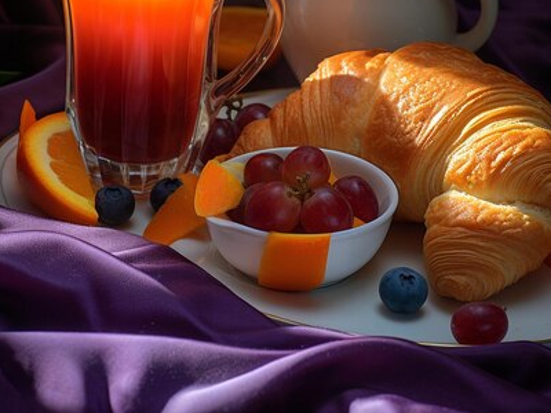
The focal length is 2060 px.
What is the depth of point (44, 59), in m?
0.981
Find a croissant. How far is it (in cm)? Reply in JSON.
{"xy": [444, 156], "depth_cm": 82.9}
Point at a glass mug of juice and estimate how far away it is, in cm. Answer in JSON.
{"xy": [149, 19], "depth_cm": 85.2}
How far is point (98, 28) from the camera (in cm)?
85.8
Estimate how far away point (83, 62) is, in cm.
86.9
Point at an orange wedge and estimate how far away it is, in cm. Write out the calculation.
Location: (54, 168)
Edges: (25, 102), (80, 223)
Size in pixels = sqrt((80 - 25)^2 + (223 - 102)^2) = 133 px
Real size ≈ 5.5 cm
Distance = focal length * real size / size in pixels = 2060 * 5.5 / 133 = 85.2 cm
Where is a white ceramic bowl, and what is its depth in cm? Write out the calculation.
Location: (340, 241)
Edges: (216, 248), (397, 204)
Size in pixels = sqrt((397 - 216)^2 + (248 - 204)^2) = 186 px
Real size ≈ 7.1 cm
Distance = focal length * real size / size in pixels = 2060 * 7.1 / 186 = 78.6 cm
